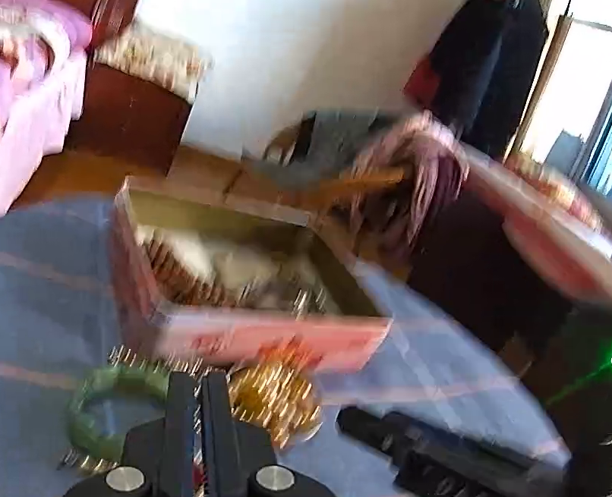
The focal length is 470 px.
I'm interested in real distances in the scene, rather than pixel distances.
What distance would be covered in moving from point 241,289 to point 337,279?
9.1 centimetres

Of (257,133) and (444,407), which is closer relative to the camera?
(444,407)

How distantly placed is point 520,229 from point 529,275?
0.691 ft

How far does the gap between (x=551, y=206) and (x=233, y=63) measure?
1.77 meters

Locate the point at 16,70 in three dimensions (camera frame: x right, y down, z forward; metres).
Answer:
(-0.689, -0.458, 0.935)

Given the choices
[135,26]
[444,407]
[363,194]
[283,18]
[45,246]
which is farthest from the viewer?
[283,18]

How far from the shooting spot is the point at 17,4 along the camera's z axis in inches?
58.66

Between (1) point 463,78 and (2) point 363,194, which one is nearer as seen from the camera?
(2) point 363,194

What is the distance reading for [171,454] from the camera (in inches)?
3.14

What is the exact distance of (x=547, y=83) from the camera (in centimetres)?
250.2

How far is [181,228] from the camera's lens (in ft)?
1.29

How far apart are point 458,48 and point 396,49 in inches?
21.15

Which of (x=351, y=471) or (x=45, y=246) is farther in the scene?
(x=45, y=246)

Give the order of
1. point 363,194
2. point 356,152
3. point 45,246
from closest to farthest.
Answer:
point 45,246, point 363,194, point 356,152

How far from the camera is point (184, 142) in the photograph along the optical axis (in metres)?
2.52

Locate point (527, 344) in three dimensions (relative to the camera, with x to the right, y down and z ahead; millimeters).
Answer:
(891, 353, 1672)

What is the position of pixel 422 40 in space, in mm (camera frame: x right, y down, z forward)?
(779, -1262, 2643)

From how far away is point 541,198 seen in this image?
57.12 inches

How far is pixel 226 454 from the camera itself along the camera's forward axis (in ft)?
0.28

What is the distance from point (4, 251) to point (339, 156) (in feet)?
4.67

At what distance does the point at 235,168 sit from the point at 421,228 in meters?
1.52

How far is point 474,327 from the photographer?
1768mm

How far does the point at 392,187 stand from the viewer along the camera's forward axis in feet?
4.31
